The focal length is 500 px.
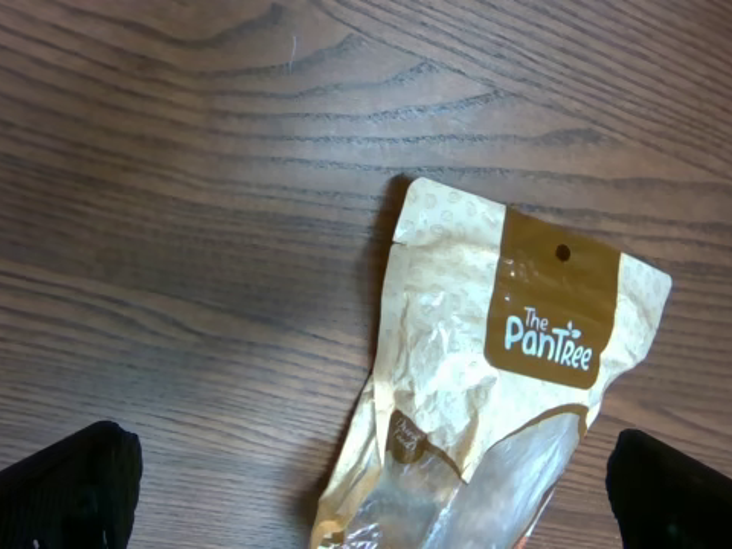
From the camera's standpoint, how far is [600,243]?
8.96 inches

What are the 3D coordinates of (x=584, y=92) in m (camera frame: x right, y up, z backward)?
(0.096, 0.080, -0.216)

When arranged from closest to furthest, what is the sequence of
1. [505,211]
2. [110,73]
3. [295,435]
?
1. [110,73]
2. [505,211]
3. [295,435]

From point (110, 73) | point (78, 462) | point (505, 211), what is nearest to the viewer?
point (78, 462)

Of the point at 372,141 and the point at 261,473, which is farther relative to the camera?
the point at 261,473

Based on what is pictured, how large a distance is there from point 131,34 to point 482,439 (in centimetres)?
20.7

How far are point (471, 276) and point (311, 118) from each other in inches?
3.54

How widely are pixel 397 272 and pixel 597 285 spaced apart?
0.093 m

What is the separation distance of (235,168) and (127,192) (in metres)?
0.043

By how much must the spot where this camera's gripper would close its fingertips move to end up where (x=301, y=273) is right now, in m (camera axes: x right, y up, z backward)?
(-0.028, 0.034, -0.119)

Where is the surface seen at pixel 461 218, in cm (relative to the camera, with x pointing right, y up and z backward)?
(3.9, 2.3, -20.1)

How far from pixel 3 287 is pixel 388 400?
0.162 m

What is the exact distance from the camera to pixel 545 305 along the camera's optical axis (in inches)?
8.11

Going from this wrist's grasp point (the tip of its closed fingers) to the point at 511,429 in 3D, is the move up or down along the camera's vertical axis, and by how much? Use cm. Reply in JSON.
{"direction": "down", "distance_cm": 3.1}

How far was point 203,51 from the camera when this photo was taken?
186 millimetres

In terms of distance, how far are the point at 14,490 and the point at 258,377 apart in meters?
0.157

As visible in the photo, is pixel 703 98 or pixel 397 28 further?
pixel 703 98

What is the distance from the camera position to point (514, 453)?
223 mm

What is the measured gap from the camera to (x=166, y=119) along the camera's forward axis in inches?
7.46

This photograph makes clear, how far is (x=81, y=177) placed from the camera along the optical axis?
18.9 centimetres

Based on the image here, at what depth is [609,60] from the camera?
214 mm

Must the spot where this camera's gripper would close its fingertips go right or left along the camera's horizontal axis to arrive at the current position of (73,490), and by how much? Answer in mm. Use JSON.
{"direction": "left", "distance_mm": 47}

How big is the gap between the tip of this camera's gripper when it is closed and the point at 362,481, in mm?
152

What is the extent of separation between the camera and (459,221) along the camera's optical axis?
0.201 m

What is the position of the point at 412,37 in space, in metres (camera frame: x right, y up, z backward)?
(0.019, 0.095, -0.197)

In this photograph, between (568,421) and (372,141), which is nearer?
(372,141)

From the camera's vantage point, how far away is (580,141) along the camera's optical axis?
0.222 meters
